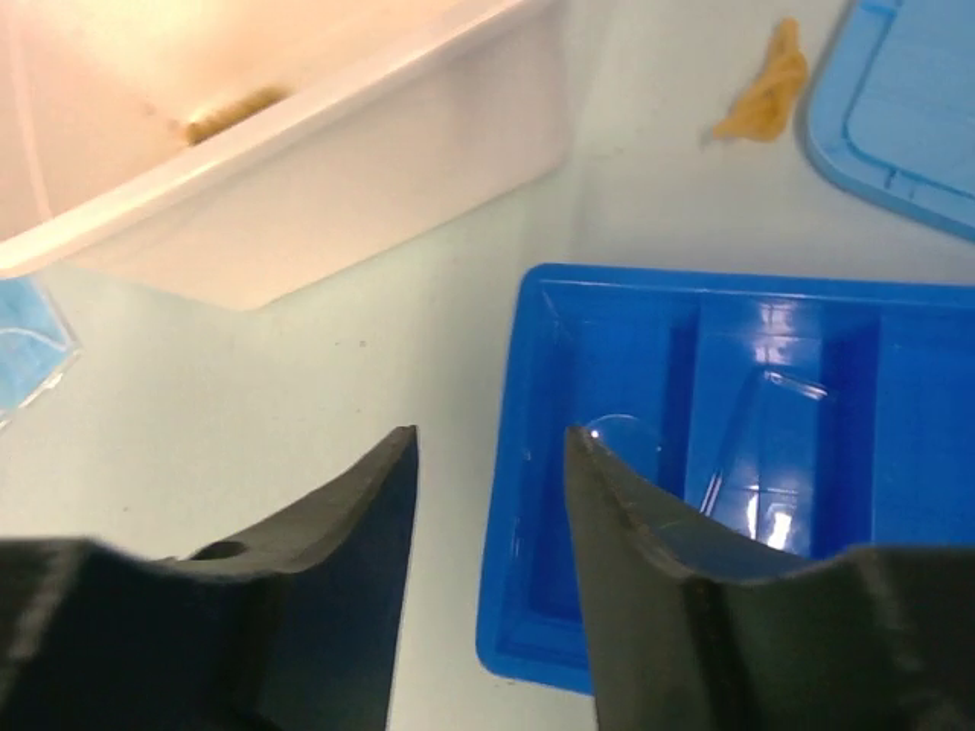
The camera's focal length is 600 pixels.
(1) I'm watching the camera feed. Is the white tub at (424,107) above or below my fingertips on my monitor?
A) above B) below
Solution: A)
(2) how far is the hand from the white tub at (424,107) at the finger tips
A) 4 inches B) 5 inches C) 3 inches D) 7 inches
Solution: D)
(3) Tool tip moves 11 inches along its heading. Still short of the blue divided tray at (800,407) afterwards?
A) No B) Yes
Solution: A)
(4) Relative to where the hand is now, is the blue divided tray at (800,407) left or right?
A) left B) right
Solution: B)
